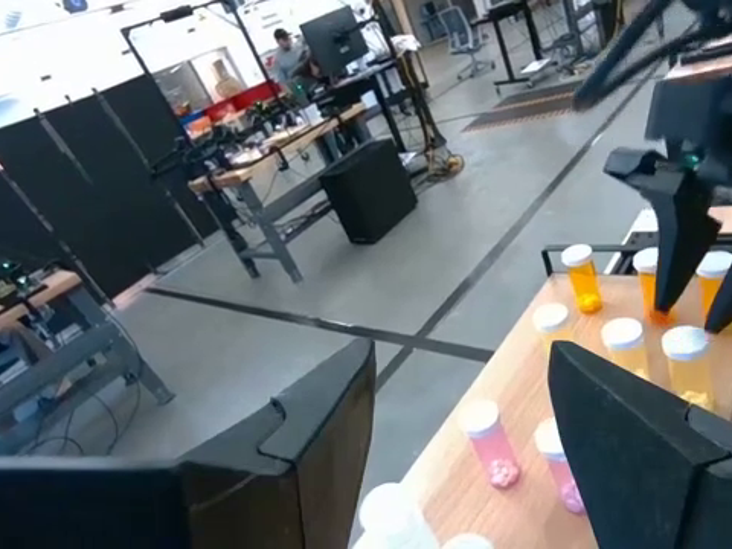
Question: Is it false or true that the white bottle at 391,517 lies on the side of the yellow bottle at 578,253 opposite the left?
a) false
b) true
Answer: a) false

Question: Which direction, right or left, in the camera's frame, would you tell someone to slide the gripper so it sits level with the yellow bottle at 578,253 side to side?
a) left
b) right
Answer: b) right

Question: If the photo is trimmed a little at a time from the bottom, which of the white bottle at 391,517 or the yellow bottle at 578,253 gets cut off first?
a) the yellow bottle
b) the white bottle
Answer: b) the white bottle

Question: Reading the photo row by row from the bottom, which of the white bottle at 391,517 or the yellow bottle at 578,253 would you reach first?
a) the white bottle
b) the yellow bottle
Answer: a) the white bottle

